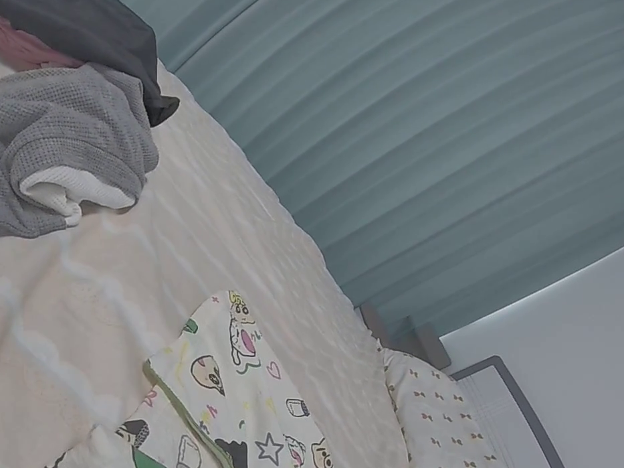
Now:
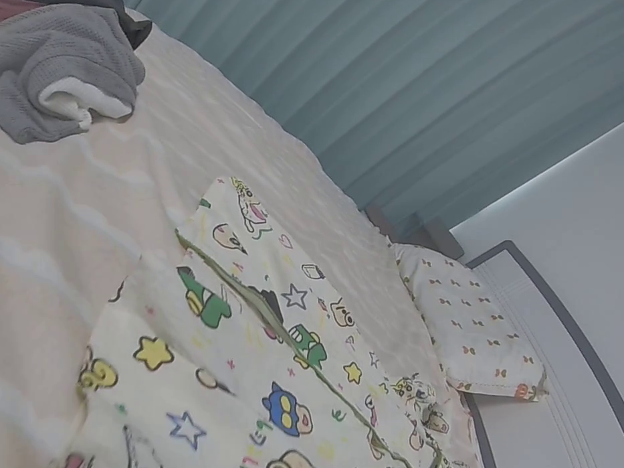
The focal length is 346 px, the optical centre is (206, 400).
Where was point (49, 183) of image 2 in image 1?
[7, 303]
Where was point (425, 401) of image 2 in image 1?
out of view
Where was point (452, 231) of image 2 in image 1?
[442, 339]
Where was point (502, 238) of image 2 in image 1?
[491, 353]
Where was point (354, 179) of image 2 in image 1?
[354, 276]
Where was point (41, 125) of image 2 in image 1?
[19, 217]
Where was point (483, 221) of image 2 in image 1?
[474, 332]
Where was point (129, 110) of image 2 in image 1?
[131, 201]
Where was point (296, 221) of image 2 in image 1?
[290, 337]
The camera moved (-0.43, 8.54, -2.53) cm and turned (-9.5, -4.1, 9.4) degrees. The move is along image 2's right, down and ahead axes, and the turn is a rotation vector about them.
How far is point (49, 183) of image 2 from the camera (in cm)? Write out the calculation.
In image 1: (7, 303)
Lens distortion: too large to triangulate
Estimated depth: about 20.7 cm
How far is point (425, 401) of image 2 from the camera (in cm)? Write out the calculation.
In image 1: out of view, so can't triangulate
Estimated depth: about 48.4 cm
